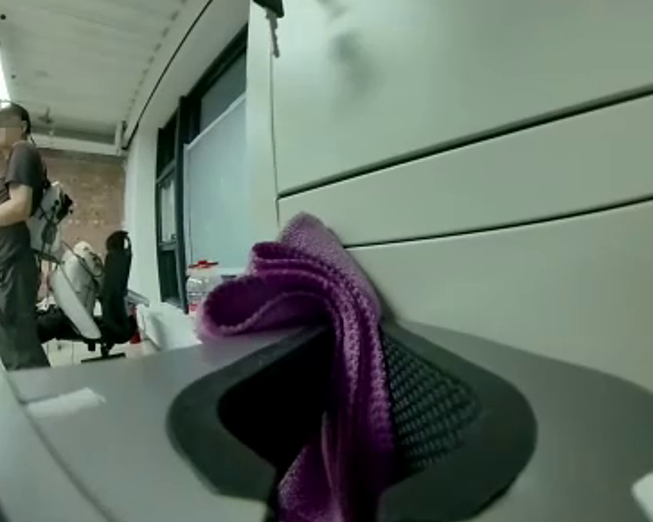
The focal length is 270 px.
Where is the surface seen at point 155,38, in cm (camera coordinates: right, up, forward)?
(-165.1, 186.2, 175.1)

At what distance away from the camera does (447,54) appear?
2.92 inches

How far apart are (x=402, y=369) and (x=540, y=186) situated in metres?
0.077

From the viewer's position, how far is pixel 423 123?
0.087 metres

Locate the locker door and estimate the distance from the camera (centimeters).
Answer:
(601, 94), 4.5 centimeters

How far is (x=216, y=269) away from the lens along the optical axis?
1.886 meters

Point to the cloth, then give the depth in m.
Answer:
(281,281), 0.118 m

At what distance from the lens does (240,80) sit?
5.747 feet

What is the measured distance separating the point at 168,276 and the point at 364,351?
3429mm

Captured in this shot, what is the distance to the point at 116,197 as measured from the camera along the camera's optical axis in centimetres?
335.0

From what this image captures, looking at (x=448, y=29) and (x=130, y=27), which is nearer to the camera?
(x=448, y=29)

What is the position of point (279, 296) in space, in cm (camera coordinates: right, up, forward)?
(-1.9, -1.5, 11.7)

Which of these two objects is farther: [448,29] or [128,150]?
[128,150]

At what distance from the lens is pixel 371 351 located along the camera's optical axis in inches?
4.25

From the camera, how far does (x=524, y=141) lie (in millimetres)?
65

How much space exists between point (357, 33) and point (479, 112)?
7.4cm

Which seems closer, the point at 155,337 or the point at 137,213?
the point at 155,337

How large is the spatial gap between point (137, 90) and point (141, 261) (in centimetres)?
197.2

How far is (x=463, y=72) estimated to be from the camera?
7.2 cm
